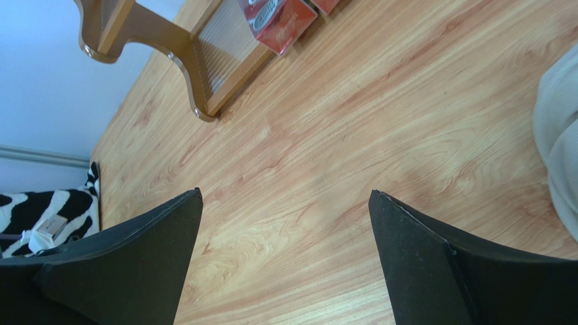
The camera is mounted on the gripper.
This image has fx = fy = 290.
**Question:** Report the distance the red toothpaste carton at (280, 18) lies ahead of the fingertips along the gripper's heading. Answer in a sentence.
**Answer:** The along-axis distance from the fingertips to the red toothpaste carton at (280, 18) works out to 7.8 inches.

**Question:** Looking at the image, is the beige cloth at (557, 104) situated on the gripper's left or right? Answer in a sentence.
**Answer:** To line up with the beige cloth, the gripper must shift right.

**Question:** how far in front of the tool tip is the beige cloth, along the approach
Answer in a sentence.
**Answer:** Measured along the approach axis, the fingertips are short of the beige cloth by 1.4 inches.

